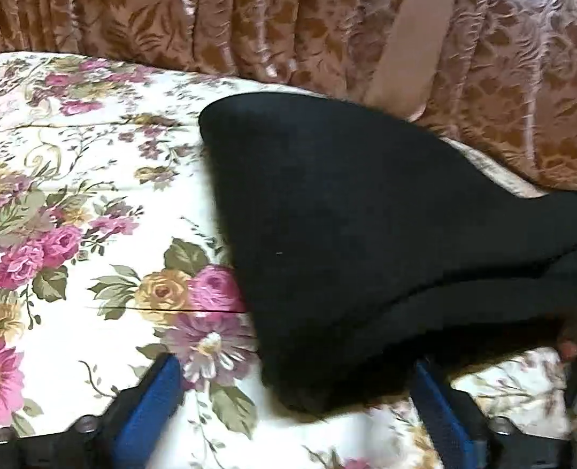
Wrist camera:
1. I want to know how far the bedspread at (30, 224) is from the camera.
The range from the camera to the bedspread at (30, 224) is 16.0 centimeters.
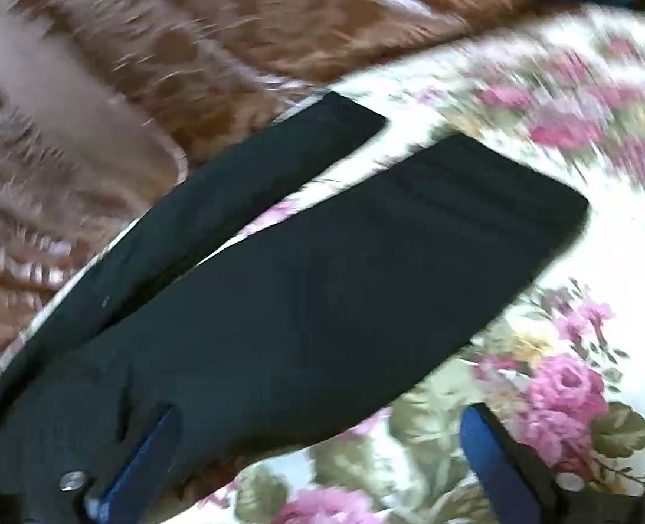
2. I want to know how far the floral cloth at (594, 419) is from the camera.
The range from the camera to the floral cloth at (594, 419) is 9.9 centimeters.
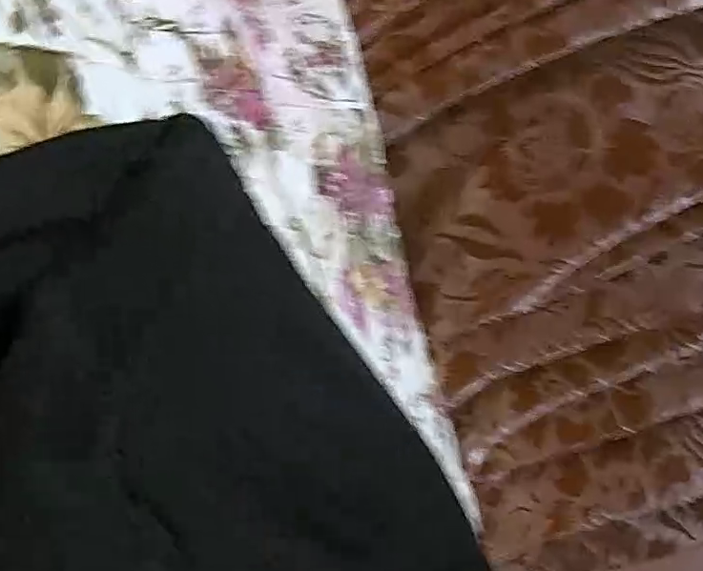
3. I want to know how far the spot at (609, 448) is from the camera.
The range from the camera to the spot at (609, 448) is 61.9 centimeters.
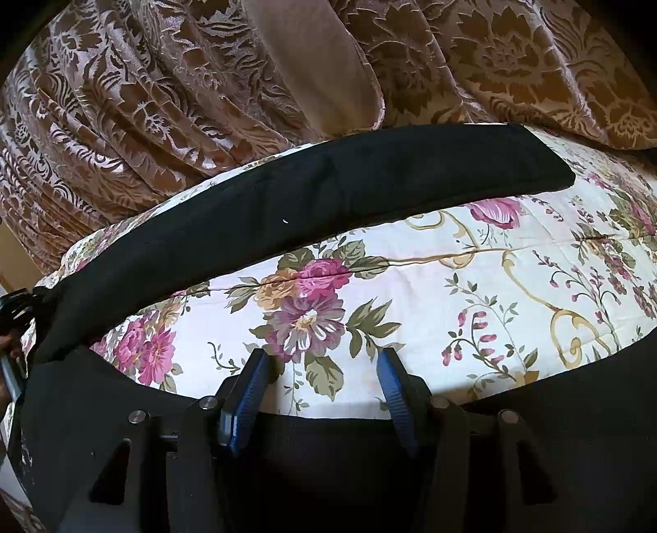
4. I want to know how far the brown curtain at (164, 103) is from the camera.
The range from the camera to the brown curtain at (164, 103) is 25.9 centimeters.
